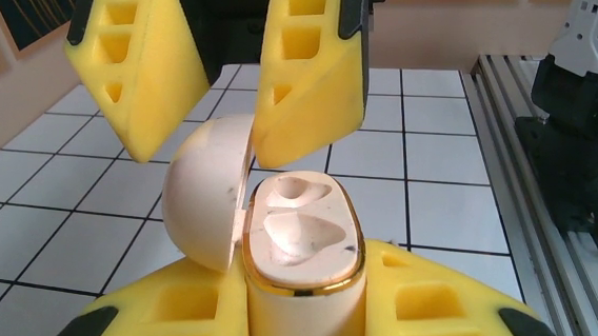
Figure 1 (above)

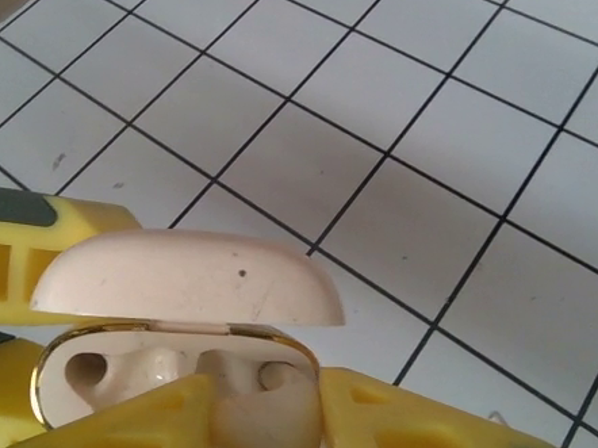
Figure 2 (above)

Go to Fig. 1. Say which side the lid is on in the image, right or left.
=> left
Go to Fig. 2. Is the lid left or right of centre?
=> left
